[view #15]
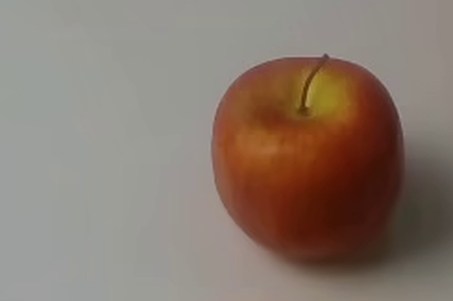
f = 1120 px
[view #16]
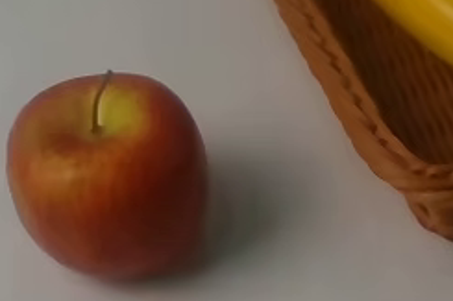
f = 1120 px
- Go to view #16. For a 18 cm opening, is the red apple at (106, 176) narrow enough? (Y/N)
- Y
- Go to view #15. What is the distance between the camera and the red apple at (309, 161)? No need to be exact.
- 43 cm
